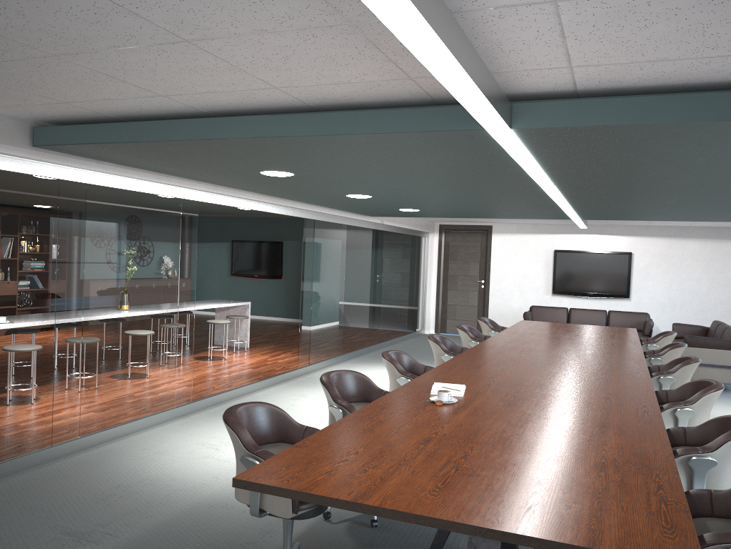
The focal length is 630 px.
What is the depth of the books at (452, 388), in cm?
359.5
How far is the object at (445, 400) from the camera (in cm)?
330.3
